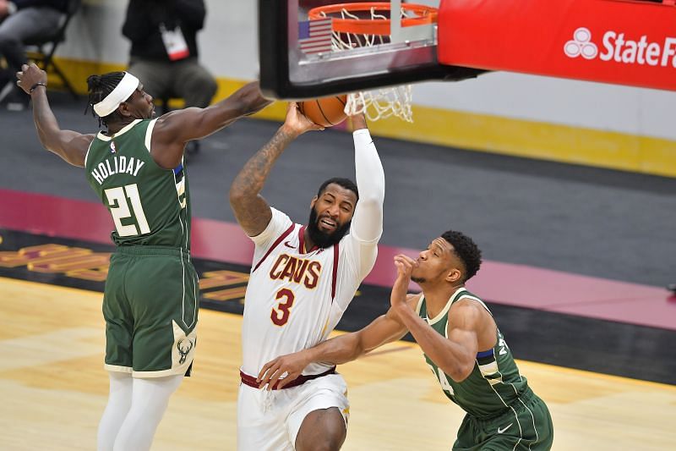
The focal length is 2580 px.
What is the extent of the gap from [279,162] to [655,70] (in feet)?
58.4

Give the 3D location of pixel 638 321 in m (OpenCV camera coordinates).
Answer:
(2.12, 0.68, 18.20)

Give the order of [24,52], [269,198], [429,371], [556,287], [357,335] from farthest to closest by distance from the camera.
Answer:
[24,52] > [269,198] > [556,287] > [429,371] > [357,335]

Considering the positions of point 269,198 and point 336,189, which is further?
point 269,198

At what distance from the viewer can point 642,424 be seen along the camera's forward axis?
1445 centimetres

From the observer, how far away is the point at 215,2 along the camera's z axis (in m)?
29.9

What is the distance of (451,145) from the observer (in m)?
28.2

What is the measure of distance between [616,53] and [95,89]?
120 inches

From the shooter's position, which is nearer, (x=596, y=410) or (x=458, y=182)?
(x=596, y=410)

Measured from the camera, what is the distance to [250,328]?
37.3ft

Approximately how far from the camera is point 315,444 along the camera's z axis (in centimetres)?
1077

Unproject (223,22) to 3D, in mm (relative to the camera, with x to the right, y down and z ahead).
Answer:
(-1324, -2345, 29891)

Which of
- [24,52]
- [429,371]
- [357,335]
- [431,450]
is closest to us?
[357,335]

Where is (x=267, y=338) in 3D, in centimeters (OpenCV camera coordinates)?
(-31, 49, 1126)

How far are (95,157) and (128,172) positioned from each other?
0.80 ft

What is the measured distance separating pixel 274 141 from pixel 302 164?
49.0 feet

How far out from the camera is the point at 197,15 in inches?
995

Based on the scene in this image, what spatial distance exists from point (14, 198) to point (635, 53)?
14.8 metres

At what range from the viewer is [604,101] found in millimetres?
26078

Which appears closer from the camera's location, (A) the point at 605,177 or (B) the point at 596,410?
(B) the point at 596,410

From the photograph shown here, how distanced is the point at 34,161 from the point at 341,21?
53.6ft

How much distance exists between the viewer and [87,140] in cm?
1137

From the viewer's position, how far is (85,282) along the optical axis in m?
18.8
